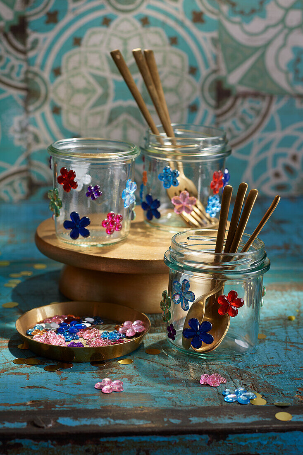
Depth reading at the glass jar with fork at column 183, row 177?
About 83.9 centimetres.

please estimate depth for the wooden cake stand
About 75.9 centimetres.

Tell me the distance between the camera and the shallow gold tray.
About 78.3 centimetres.

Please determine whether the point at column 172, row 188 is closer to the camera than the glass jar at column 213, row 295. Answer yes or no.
No.

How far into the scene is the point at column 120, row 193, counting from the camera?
About 78.6 centimetres.

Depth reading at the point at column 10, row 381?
About 67.6 centimetres.

